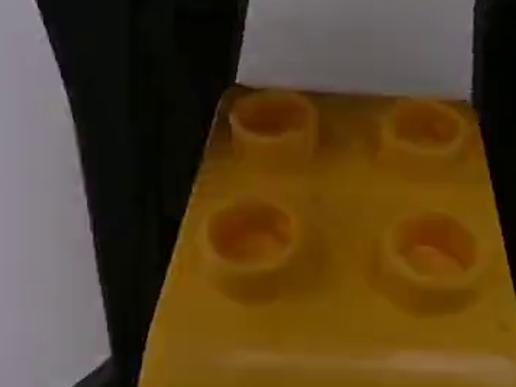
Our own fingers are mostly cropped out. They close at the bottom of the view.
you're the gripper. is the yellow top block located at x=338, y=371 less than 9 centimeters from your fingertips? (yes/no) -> yes
